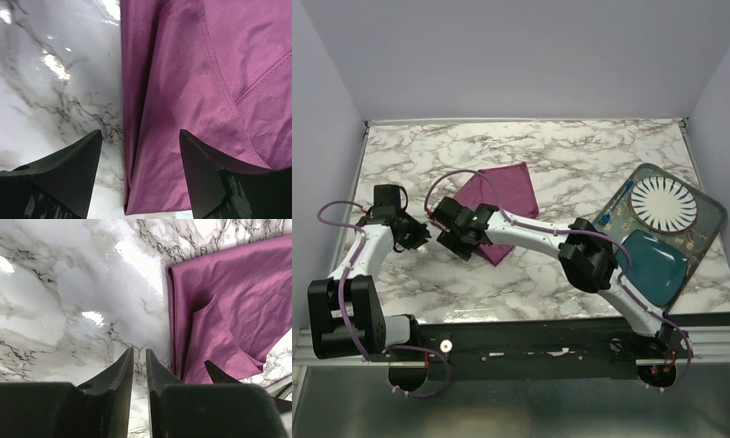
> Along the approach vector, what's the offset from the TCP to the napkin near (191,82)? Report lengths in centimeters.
3.6 cm
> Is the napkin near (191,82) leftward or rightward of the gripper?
right
